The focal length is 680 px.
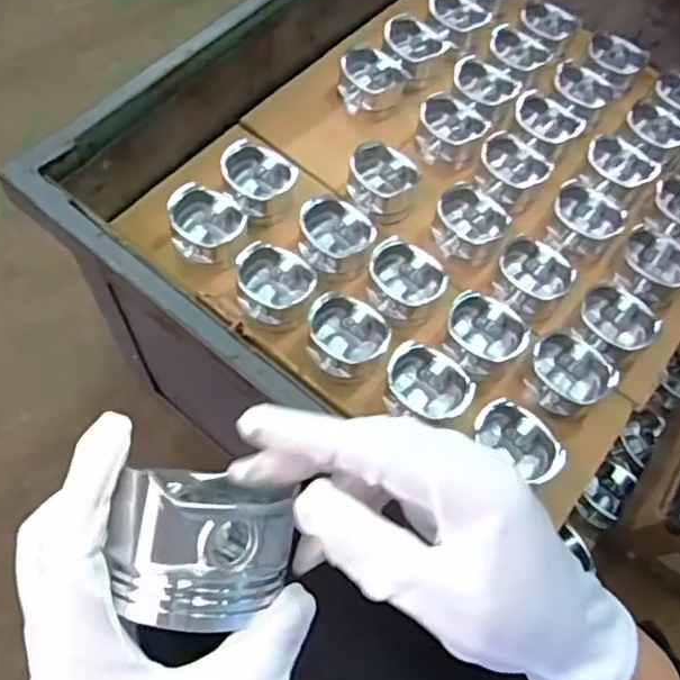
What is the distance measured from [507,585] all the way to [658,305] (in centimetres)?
56.9

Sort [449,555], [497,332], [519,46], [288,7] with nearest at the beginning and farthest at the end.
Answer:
[449,555] → [497,332] → [288,7] → [519,46]

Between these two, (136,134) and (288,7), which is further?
(288,7)

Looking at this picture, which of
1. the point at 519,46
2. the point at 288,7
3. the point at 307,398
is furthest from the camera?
the point at 519,46

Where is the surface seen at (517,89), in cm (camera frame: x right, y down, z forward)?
(20.5, -29.1, 79.4)

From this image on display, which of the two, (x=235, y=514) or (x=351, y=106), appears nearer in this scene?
(x=235, y=514)

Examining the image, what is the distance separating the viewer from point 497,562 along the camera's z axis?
247 millimetres

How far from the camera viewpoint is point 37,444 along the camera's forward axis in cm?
116.7

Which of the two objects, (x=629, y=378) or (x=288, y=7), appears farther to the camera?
(x=288, y=7)

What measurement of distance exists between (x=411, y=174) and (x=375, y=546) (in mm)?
535

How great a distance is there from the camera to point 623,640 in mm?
276

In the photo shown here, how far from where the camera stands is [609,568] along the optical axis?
2.525 ft

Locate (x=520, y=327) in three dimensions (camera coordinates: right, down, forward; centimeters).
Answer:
(16.9, -1.2, 64.6)

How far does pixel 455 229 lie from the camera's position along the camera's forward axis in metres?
0.694

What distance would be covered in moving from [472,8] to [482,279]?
376mm

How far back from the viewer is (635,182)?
761 mm

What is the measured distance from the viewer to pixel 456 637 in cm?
23.9

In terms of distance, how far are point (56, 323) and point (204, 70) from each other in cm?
73.9

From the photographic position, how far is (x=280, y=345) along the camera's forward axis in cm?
66.0

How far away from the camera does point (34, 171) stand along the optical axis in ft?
1.912

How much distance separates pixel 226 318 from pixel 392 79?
0.402m

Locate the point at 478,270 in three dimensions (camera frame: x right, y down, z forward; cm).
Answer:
(14.3, -7.3, 71.0)

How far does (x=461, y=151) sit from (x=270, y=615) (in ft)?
2.069
